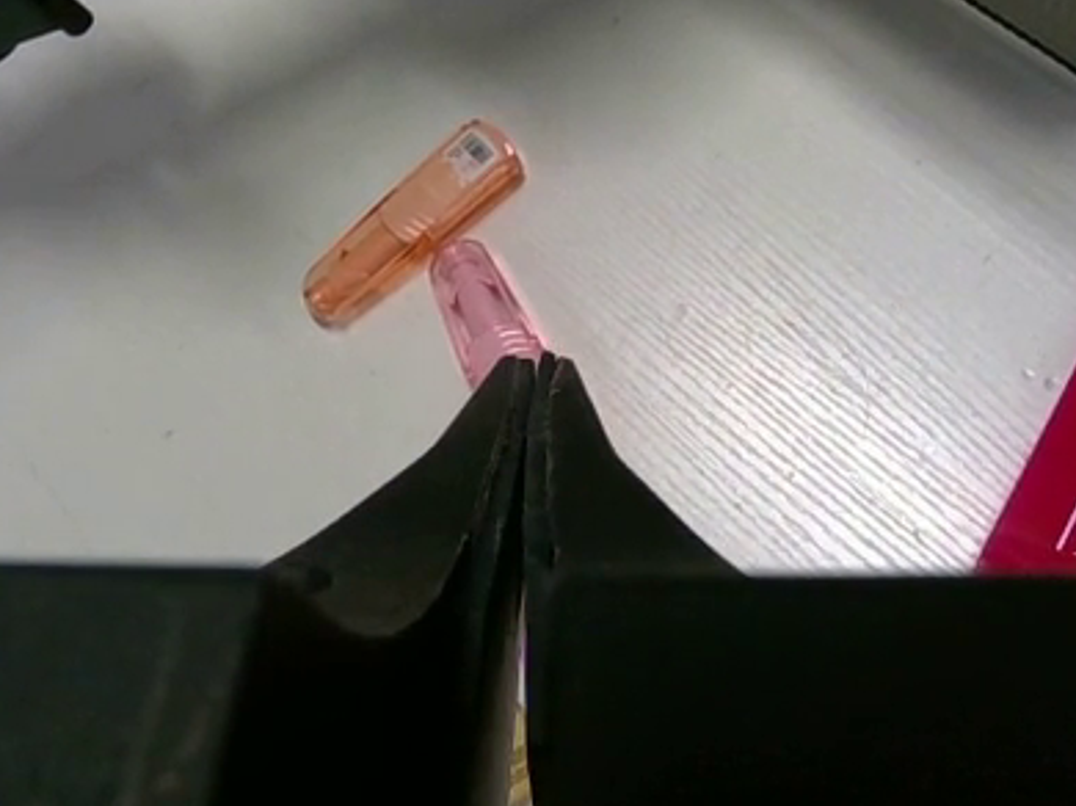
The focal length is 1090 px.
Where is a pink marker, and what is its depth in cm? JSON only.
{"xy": [481, 310], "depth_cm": 33.8}
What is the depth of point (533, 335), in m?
0.337
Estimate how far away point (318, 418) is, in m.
0.346
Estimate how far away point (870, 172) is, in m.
0.342
